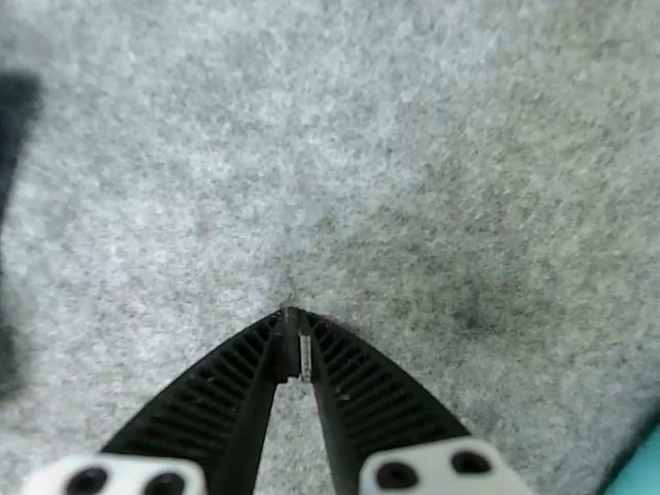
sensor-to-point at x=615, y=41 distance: 4 inches.
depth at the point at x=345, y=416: 4 inches.
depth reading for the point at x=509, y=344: 5 inches.
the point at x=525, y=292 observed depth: 5 inches.
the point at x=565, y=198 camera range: 5 inches.
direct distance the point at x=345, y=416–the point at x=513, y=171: 3 inches.
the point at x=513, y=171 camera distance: 5 inches.
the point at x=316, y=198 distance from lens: 5 inches.
